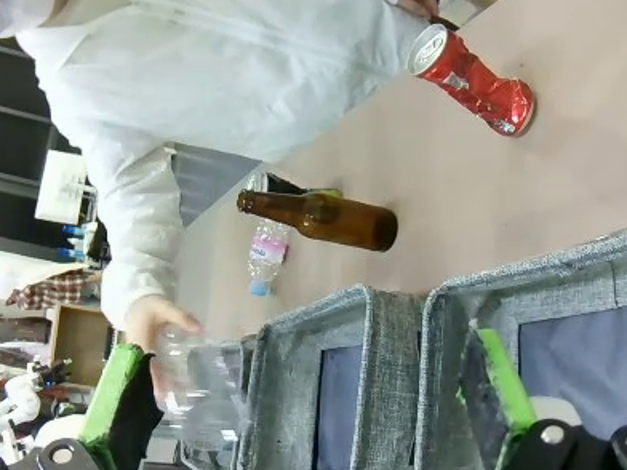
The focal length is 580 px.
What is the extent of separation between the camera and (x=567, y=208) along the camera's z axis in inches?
18.29

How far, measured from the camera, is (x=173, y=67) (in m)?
0.86

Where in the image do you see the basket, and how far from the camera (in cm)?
(586,261), 36.2 cm

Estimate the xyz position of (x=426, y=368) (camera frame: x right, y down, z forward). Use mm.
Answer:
(93, 110, 466)

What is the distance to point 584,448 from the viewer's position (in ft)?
0.33

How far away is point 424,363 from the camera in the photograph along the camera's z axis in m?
0.47

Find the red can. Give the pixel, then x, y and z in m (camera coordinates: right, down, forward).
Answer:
(469, 80), at (0.138, -0.134, 0.486)

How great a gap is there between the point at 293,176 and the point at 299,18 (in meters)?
0.27

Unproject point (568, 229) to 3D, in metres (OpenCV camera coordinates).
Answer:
(0.215, -0.002, 0.459)

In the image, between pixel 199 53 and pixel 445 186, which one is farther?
pixel 199 53

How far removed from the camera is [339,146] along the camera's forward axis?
0.85 meters

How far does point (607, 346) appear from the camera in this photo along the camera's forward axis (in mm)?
397

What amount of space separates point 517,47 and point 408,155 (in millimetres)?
198

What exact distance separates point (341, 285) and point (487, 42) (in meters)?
0.37

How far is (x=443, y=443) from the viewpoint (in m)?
0.46

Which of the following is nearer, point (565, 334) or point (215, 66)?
point (565, 334)

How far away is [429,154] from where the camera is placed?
0.66 m

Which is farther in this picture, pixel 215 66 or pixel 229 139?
pixel 229 139

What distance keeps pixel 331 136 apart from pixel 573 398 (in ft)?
1.89
